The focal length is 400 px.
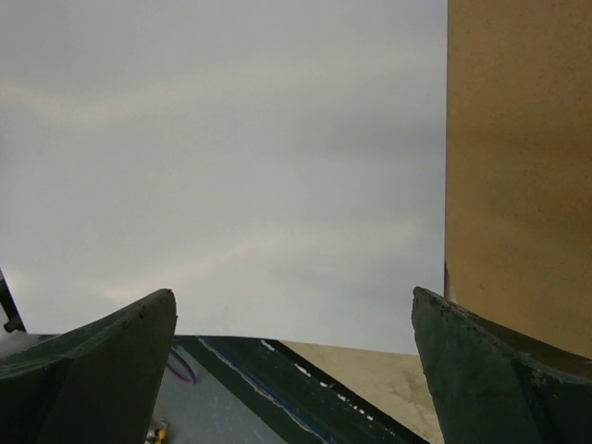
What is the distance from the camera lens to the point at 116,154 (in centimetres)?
24.6

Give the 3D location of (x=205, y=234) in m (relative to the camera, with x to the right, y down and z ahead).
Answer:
(-0.057, 0.008, 0.256)

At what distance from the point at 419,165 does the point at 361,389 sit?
0.588ft

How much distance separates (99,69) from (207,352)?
13.54 inches

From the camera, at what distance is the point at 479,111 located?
0.553 feet

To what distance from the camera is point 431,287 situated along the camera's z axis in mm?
218

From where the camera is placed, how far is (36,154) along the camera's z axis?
0.254 metres

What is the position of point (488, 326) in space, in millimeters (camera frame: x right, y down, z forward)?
(48, 26, 100)

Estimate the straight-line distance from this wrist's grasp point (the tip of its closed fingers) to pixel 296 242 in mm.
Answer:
95

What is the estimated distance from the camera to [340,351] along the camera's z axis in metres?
0.293

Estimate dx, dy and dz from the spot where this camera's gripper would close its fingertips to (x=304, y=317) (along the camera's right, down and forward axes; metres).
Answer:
(0.007, 0.035, 0.116)

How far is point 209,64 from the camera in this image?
0.705 feet

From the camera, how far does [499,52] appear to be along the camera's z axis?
0.156 m

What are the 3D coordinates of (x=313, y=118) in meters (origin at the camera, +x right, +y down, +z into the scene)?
(0.009, -0.053, 0.209)

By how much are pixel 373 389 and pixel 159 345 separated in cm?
19.9

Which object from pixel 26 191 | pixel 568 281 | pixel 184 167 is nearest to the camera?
pixel 568 281

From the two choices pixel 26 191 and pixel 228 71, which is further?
pixel 26 191

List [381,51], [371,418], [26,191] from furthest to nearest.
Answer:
[371,418] → [26,191] → [381,51]

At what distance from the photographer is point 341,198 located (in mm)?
220

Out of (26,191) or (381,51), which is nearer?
(381,51)

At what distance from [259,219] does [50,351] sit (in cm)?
16.3

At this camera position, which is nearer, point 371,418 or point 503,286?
point 503,286

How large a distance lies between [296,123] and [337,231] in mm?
64

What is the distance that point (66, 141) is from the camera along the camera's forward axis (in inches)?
9.79

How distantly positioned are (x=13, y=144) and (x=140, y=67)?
0.338ft

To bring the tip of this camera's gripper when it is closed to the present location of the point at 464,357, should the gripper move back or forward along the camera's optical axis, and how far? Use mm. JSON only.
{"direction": "back", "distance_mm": 49}

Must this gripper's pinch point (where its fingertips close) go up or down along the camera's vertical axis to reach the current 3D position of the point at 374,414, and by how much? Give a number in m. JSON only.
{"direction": "down", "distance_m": 0.116}
